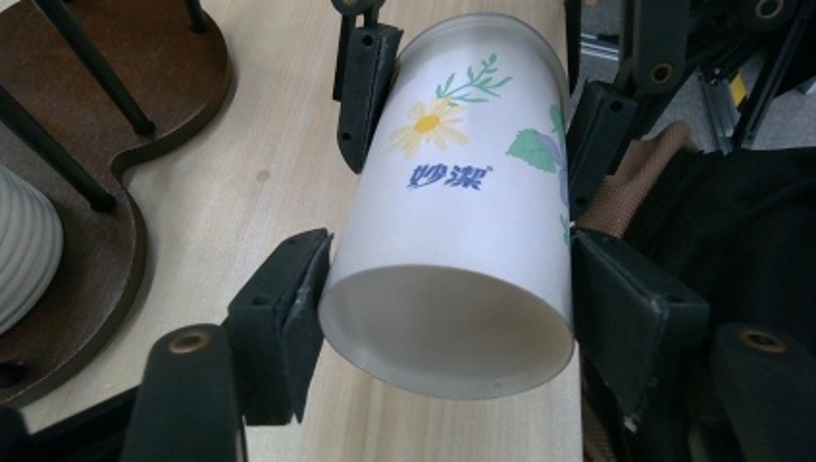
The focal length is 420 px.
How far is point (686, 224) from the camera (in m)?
0.25
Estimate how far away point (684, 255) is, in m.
0.24
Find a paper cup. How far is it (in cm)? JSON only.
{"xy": [445, 303], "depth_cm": 7.0}
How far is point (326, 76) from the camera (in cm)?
22.0
